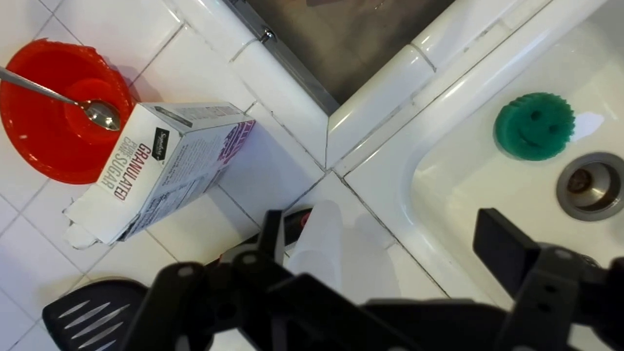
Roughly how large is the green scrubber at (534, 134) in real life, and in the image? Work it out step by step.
True span ≈ 9.9 cm
Edges: (534, 93), (534, 160)
Span in the image = 160 − 93 = 67 px
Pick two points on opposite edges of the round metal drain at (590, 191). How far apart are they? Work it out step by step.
True span ≈ 11.1 cm
Edges: (590, 154), (590, 221)
Span in the image = 221 − 154 = 67 px
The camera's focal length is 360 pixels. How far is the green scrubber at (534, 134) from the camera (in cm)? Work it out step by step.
Distance from the camera = focal length × true span / span in the image = 360 × 9.9 / 67 = 53.2 cm
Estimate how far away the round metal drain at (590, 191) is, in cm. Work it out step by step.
Distance from the camera = focal length × true span / span in the image = 360 × 11.1 / 67 = 59.6 cm
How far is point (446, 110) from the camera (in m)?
0.374
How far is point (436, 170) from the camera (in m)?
0.584
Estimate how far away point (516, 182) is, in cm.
58.3
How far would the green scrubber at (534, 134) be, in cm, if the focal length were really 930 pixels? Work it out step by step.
Distance from the camera = focal length × true span / span in the image = 930 × 9.9 / 67 = 137.4 cm
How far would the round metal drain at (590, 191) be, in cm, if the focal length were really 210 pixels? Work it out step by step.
Distance from the camera = focal length × true span / span in the image = 210 × 11.1 / 67 = 34.8 cm
